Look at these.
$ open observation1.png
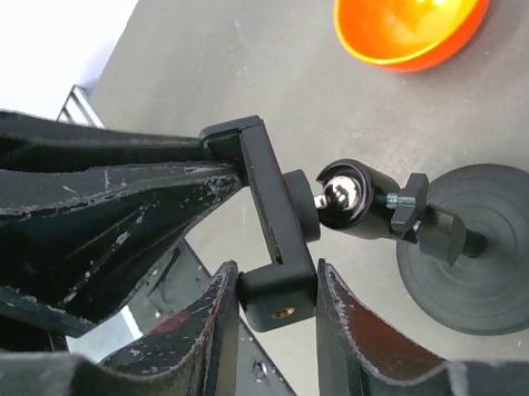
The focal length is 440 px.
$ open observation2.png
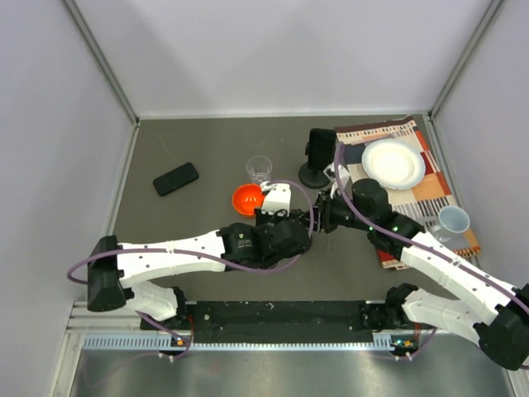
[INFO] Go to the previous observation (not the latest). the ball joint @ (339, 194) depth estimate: 155 millimeters
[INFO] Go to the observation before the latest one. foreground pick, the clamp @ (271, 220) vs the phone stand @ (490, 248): the clamp
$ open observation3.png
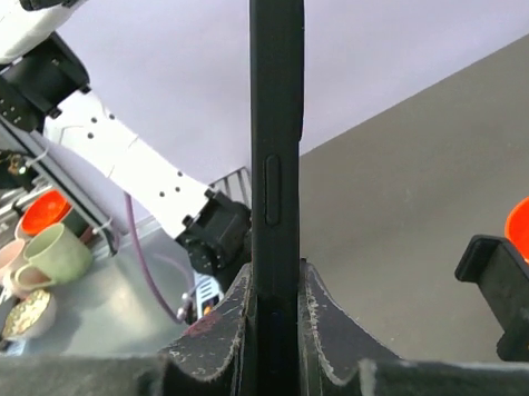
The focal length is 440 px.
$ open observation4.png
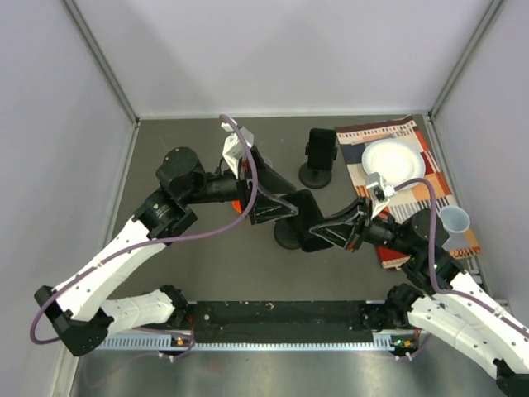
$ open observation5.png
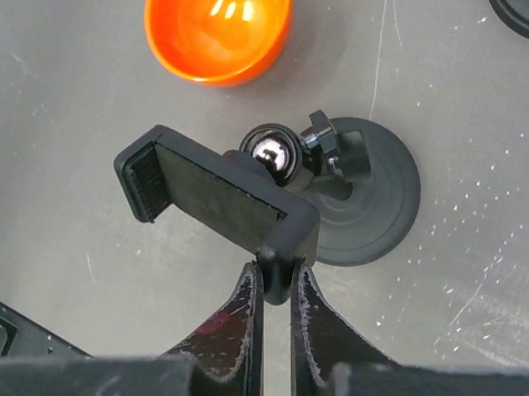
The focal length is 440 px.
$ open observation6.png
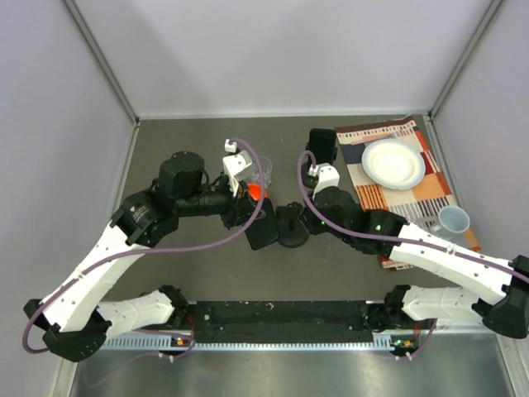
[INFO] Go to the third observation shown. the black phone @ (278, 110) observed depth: 107 millimeters
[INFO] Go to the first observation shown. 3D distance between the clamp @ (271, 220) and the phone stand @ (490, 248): 195 millimeters
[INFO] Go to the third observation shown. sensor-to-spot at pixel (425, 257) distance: 521 millimeters
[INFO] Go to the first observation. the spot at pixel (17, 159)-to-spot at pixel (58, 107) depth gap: 606 millimeters
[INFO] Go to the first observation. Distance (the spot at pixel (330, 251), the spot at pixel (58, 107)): 588 millimeters
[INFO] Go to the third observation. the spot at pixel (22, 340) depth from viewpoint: 785 millimeters
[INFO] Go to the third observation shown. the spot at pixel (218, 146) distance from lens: 852 millimeters
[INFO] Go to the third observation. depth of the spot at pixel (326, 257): 601 millimeters
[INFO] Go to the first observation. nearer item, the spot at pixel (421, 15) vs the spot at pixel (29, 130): the spot at pixel (29, 130)
